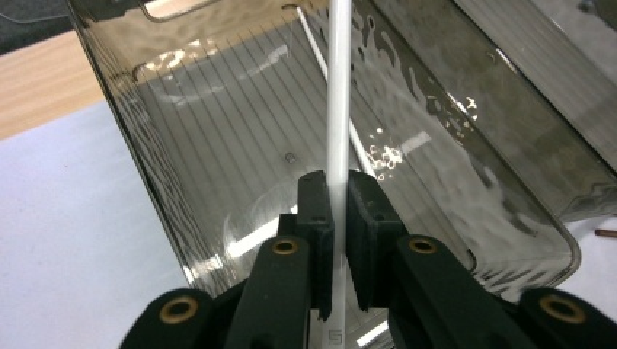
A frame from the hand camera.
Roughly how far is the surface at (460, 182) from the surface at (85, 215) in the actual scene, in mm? 240
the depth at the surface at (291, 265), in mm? 65
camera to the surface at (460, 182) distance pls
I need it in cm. 18.8
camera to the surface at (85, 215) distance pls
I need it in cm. 20.7
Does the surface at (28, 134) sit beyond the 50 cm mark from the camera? no
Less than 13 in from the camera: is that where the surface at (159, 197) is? yes
